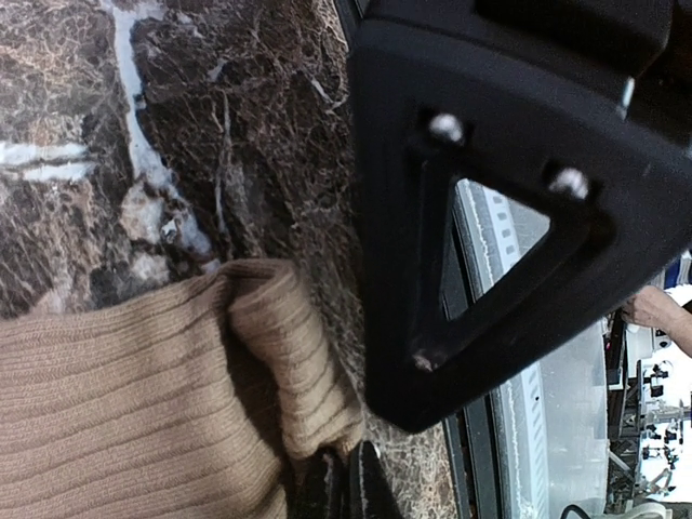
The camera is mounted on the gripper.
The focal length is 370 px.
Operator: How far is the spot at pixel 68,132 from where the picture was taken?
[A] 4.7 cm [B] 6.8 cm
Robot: B
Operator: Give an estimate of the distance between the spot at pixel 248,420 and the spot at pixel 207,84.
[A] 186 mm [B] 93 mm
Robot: B
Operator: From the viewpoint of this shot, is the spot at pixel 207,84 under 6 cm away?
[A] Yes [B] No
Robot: B
